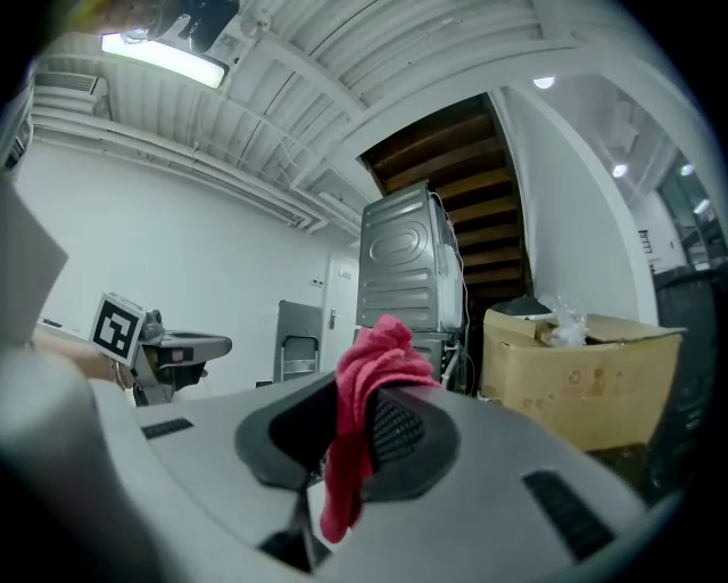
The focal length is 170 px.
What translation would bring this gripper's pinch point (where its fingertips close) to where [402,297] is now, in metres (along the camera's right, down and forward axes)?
(0.241, -0.010, 0.722)

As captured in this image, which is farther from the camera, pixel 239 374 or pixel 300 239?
pixel 300 239

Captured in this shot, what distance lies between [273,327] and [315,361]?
2.309 ft

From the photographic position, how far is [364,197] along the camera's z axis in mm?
1898

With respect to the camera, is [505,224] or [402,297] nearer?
[402,297]

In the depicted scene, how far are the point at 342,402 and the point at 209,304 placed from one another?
80.04 inches

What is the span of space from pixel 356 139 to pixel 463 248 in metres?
1.565

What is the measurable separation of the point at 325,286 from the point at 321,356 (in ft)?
3.501

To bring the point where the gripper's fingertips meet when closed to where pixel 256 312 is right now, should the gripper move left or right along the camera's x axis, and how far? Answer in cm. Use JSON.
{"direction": "left", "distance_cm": 113.2}

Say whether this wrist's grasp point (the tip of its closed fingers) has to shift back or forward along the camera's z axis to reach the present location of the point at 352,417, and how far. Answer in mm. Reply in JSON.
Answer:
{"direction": "back", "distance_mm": 21}

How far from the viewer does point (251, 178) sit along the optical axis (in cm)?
146.1

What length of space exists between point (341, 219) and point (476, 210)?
1623mm

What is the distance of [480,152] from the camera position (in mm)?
991

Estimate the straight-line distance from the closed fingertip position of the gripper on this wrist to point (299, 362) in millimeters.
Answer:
2154

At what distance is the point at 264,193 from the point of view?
170.0 cm

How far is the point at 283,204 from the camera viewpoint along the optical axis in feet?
6.211

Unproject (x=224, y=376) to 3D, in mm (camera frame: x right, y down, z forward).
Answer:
(-1378, 929, 1452)

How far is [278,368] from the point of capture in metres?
1.769

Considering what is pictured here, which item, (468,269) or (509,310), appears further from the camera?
(468,269)

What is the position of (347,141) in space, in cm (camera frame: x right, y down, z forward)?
(-5.9, -125.5, 120.1)

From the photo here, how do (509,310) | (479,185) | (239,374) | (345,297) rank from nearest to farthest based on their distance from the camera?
(509,310), (479,185), (239,374), (345,297)

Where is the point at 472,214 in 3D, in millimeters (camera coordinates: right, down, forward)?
(1138, -717, 1390)

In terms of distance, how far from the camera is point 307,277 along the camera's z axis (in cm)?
242.3

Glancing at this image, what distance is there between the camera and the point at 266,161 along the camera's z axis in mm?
1577

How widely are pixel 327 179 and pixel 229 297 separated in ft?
5.702

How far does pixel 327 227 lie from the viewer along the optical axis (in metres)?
2.692

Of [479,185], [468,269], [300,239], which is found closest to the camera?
[479,185]
